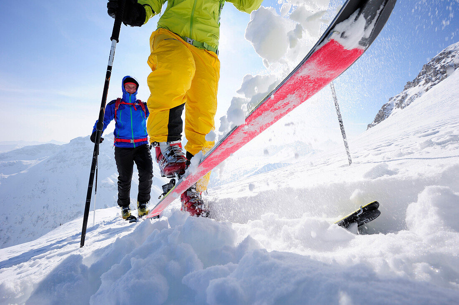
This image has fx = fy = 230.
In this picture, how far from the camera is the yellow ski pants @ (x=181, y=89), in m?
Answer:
1.34 metres
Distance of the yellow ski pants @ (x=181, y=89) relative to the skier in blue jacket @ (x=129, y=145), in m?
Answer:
1.55 metres
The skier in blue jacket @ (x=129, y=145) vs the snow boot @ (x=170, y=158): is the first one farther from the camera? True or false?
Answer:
True
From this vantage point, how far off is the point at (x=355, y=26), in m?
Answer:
0.97 metres
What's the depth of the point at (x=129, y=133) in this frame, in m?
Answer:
2.59 metres
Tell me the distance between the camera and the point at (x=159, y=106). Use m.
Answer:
1.35 metres
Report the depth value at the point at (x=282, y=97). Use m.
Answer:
1.15 metres
